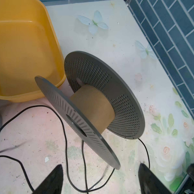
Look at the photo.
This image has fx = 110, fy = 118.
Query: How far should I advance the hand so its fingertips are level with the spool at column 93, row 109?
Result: 9.3 centimetres along the approach axis.
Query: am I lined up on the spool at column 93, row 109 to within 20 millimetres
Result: Yes.
